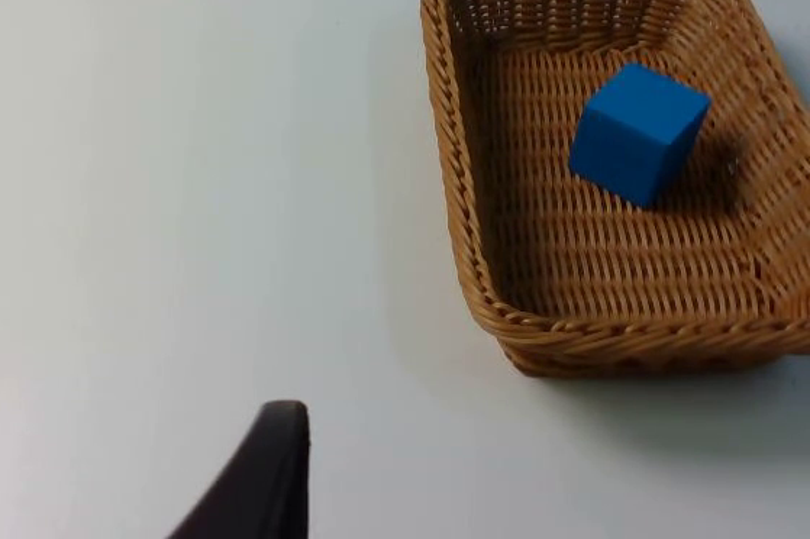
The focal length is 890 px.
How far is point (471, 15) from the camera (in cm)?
59.5
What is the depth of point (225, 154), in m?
0.55
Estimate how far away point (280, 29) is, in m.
0.64
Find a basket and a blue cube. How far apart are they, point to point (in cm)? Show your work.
Basket: pixel (589, 284), depth ≈ 47.8 cm
Blue cube: pixel (641, 122), depth ≈ 48.1 cm
Gap across the image ≈ 9.2 cm
Depth gap = 48.1 − 47.8 = 0.3 cm
Straight-line distance = √(gap across the image² + depth gap²) = √(9.2² + 0.3²) = 9.2 cm
